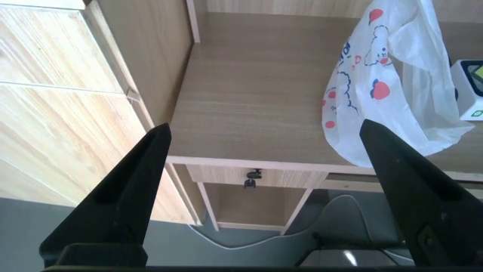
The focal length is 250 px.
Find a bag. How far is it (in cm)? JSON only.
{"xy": [392, 83], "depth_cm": 36.2}
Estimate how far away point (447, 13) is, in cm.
68.7
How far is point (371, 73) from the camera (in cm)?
37.5
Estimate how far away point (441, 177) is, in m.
0.09
